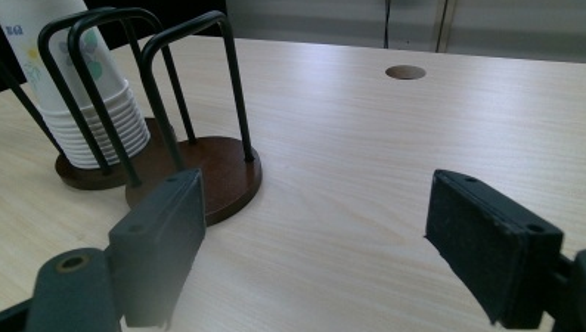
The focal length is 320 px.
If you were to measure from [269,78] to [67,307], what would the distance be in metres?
0.401

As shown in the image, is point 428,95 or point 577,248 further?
point 428,95

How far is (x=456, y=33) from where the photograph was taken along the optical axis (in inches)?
52.37

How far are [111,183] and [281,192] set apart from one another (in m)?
0.143

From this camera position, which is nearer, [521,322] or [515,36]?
[521,322]

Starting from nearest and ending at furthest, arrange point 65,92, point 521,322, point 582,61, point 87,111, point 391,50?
point 521,322
point 65,92
point 87,111
point 391,50
point 582,61

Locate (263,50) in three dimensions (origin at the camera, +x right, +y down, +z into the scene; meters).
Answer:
(-0.049, -0.190, 0.529)

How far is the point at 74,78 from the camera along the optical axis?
0.757ft

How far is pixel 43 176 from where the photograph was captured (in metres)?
0.287

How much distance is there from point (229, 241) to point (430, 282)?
0.122 metres

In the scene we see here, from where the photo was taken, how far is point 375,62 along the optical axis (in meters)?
0.442

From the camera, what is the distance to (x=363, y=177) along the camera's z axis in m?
0.250

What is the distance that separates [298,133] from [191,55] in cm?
33.2

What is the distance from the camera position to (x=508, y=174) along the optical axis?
239 millimetres

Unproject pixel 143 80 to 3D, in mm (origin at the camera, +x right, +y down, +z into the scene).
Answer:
(-73, -42, 156)

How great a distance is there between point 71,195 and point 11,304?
0.098 m

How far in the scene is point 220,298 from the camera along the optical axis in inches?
6.96

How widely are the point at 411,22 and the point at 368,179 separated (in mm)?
1342

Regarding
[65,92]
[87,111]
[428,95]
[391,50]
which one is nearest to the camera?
[65,92]

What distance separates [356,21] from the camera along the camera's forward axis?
1414 mm

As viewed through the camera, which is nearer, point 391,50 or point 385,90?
point 385,90

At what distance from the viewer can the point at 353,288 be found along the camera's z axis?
17.6cm

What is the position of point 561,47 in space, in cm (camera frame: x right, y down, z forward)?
(99.1, -43.5, 119.8)
